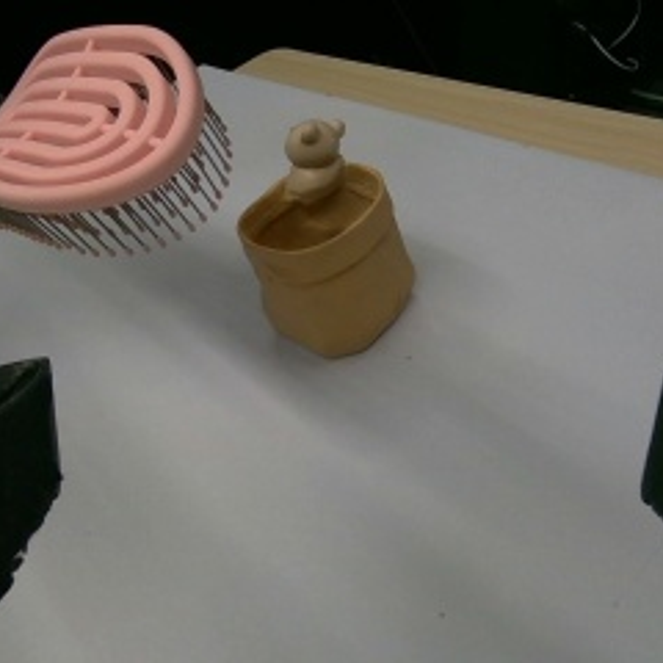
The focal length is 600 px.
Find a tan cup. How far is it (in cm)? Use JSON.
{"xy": [330, 258], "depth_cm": 27.4}
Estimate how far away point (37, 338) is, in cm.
40.1
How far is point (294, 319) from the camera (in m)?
0.309
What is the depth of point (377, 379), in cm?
30.8
